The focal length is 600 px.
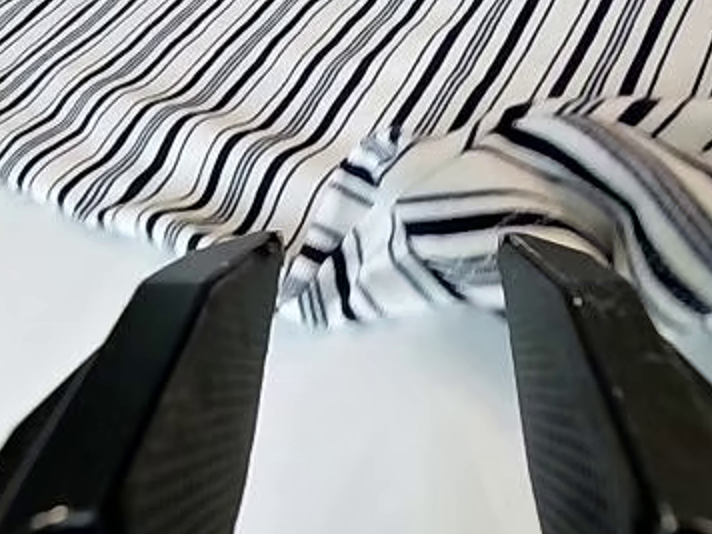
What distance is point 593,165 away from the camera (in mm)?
110

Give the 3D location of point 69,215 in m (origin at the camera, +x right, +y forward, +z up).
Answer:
(-0.085, 0.188, 0.016)

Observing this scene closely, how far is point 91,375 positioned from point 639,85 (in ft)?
0.522

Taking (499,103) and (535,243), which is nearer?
(535,243)

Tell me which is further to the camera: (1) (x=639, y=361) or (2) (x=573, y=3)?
(2) (x=573, y=3)

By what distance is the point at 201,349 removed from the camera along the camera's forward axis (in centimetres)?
7.0

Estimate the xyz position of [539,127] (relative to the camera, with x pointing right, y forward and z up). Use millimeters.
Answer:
(35, 113, 27)

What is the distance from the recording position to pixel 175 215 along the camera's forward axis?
0.575 ft

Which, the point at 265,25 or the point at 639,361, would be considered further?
the point at 265,25

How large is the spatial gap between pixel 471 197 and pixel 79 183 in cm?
13.3

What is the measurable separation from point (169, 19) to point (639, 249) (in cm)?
20.6

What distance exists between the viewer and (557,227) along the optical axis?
0.367 feet

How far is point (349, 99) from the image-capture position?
19.0 centimetres

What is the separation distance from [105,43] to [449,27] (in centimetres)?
13.7

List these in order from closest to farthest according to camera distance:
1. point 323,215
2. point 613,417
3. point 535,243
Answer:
point 613,417, point 535,243, point 323,215

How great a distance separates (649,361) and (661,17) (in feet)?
0.522

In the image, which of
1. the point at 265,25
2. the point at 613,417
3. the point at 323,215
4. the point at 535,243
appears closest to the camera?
the point at 613,417

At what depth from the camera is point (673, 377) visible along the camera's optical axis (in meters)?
0.060

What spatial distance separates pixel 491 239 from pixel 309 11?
149mm

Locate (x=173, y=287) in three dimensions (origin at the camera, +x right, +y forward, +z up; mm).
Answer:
(-22, 75, -2)

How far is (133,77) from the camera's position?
0.222 m

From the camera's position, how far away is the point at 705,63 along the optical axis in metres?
0.162

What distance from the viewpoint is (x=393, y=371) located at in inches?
5.20
